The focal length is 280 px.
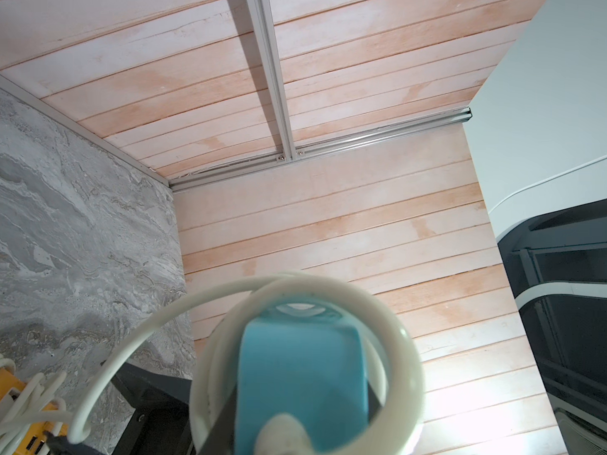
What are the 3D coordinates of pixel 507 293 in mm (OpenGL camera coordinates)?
(589, -177, -799)

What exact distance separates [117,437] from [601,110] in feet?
6.956

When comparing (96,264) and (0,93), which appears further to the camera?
(96,264)

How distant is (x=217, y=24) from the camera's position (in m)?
0.427

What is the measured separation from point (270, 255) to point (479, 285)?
24.26 inches

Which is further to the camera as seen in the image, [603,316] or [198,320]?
[603,316]

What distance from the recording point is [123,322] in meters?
0.509

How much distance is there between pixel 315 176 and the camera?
0.860 metres

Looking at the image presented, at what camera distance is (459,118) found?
840 millimetres

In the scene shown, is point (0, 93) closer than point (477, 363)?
Yes

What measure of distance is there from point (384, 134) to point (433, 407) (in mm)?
744

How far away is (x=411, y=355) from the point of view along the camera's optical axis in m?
0.078

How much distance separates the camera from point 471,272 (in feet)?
2.666

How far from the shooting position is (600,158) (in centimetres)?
143.0

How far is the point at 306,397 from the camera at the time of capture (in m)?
0.071

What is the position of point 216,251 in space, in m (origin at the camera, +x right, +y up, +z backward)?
(-0.262, -0.069, -0.844)

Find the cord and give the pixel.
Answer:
(388, 338)

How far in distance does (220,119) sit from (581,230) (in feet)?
8.738
